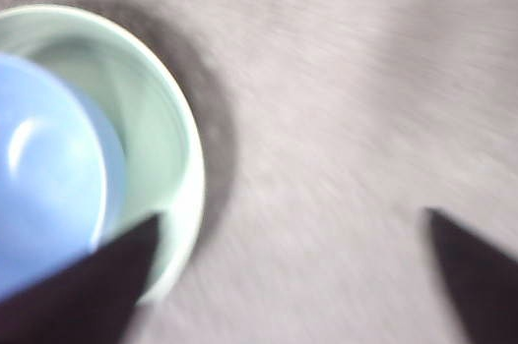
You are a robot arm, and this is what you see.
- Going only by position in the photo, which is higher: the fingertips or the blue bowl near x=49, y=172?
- The blue bowl near x=49, y=172
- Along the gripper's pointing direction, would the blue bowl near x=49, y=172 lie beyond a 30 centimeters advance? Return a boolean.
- False
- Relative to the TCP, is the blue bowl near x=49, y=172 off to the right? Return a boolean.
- False
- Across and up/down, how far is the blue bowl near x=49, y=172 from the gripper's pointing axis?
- Left: 15.3 centimeters; down: 6.1 centimeters
